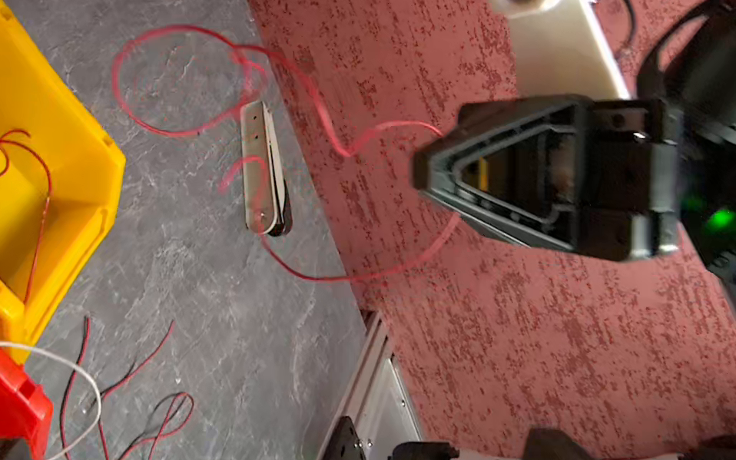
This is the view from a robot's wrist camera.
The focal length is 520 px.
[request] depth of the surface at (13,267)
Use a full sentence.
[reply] From the lens, the surface at (13,267) is about 30.4 cm away.
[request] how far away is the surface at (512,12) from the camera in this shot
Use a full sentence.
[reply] The image puts the surface at (512,12) at a depth of 25.9 cm.
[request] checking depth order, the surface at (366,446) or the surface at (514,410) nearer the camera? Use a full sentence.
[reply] Between the surface at (366,446) and the surface at (514,410), the one closer to the camera is the surface at (366,446).
